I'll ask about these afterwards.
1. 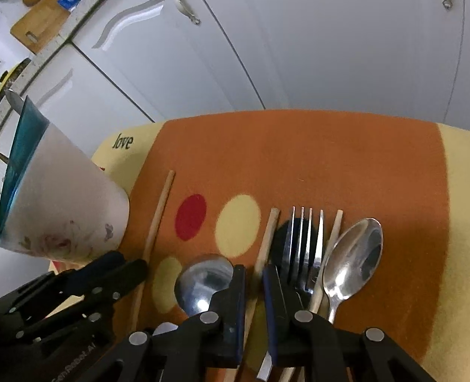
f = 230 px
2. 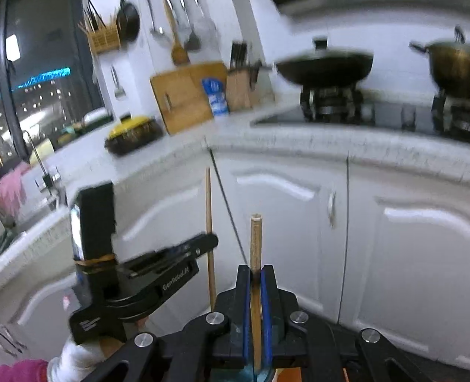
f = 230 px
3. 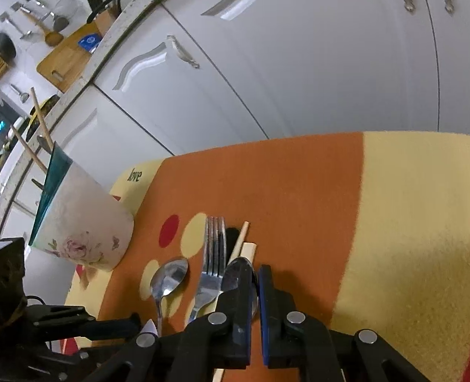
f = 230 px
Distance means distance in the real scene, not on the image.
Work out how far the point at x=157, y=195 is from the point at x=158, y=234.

6.3 centimetres

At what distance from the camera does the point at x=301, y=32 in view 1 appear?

33.1 centimetres.

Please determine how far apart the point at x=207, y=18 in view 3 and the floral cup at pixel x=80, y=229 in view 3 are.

Straight line: 42.1 centimetres.

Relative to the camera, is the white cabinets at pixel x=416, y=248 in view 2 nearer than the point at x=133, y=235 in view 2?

Yes

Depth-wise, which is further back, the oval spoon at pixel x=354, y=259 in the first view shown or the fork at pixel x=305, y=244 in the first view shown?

My answer is the fork.

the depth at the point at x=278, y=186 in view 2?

I'd estimate 61.6 centimetres.

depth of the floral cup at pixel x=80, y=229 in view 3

20.7 centimetres.

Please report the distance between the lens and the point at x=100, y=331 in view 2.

Its depth is about 11.5 centimetres.

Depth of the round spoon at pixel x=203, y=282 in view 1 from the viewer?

Depth: 13.6 centimetres.

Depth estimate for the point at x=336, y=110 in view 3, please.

Maybe 44.5 centimetres.

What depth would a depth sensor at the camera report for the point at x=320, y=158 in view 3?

The camera is 16.2 centimetres from the point at x=320, y=158 in view 3.

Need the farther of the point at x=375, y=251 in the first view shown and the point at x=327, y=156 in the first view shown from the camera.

That would be the point at x=327, y=156 in the first view shown.

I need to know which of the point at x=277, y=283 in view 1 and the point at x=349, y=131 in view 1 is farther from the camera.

The more distant is the point at x=349, y=131 in view 1.

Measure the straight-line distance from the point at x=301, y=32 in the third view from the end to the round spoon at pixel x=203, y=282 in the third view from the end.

Straight line: 42.1 centimetres.

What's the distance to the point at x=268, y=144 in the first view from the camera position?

Close to 16.6 centimetres.

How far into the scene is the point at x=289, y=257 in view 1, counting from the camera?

12.0 centimetres from the camera.

